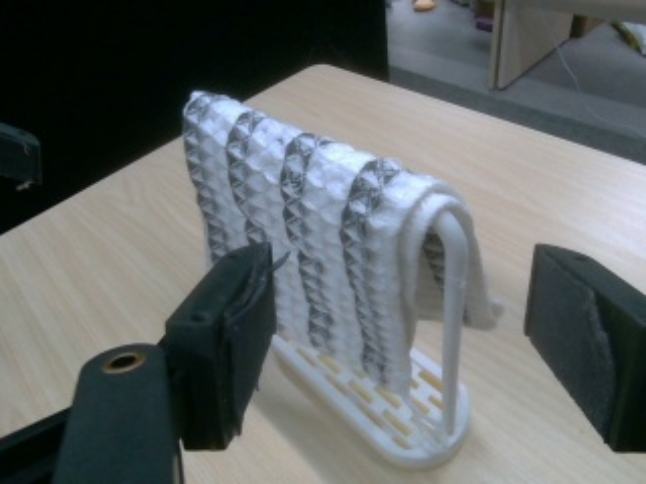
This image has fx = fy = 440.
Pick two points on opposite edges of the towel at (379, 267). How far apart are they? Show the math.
Real size ≈ 16.9 cm
Endpoints: (191, 173), (492, 324)
Size in pixels = √((492 − 191)² + (324 − 173)²) = 337 px
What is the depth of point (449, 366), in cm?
19.6
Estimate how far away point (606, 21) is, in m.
1.976
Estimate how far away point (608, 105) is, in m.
1.563
